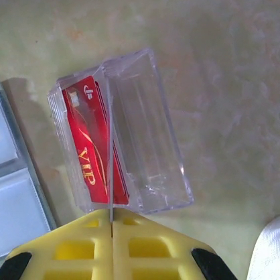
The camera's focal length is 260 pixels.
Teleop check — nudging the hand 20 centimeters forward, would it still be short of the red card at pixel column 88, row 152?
Nope.
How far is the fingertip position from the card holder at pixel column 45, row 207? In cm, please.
15
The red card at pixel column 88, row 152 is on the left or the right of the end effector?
left
